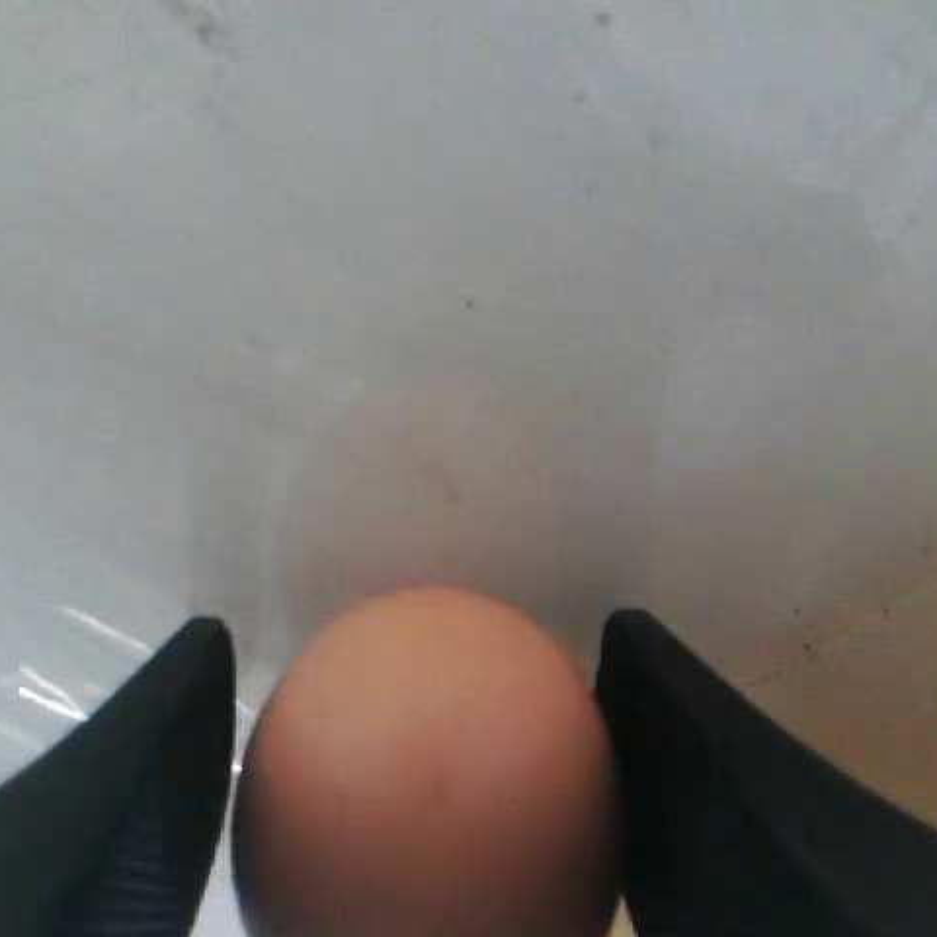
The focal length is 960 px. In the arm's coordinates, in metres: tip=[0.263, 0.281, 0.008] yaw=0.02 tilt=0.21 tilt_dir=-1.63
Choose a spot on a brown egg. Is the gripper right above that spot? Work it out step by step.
Brown egg: at (422, 772)
Where the gripper would land: (421, 674)
Offset right in the picture ≈ 0.000 m
Offset up in the picture ≈ 0.013 m, after correcting for the viewing angle (in raw pixels, the point is below the landing spot)
Picture right, in the arm's axes = (cos(yaw), sin(yaw)) = (cos(0.02), sin(0.02)) = (1.000, 0.020)
Picture up, in the arm's axes = (-sin(yaw), cos(yaw)) = (-0.020, 1.000)
Move = offset right * picture right + offset up * picture up = 0.000 * (1.000, 0.020) + 0.013 * (-0.020, 1.000) = (0.000, 0.013) m
Goal = tip + move = (0.263, 0.281) + (0.000, 0.013) = (0.263, 0.294) m
Length of the move = sqrt(0.000^2 + 0.013^2) = 0.013 m
Lined up (within 0.02 m)? 0.013 < 0.02, so yes
